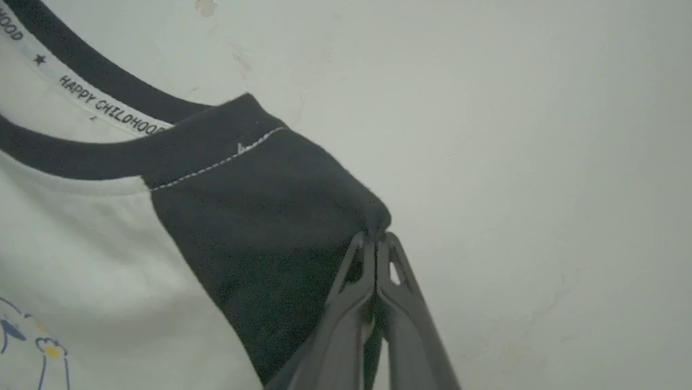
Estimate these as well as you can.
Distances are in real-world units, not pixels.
Going straight from the spot at pixel (548, 376) to the spot at pixel (650, 173) covers 197 millimeters.
The spot at pixel (590, 17) lies at a distance from the spot at pixel (442, 37) of about 133 millimeters.
The distance from the spot at pixel (404, 230) to the spot at pixel (555, 161) is 157 millimeters.
The camera's distance to the spot at pixel (442, 37) is greater than its distance to the spot at pixel (404, 230) by 55 millimeters.
The spot at pixel (548, 376) sits 245 millimeters from the camera.
Along the camera's viewing axis, the spot at pixel (643, 147) is 268 millimeters out.
The spot at pixel (590, 17) appears at a camera distance of 278 millimeters.
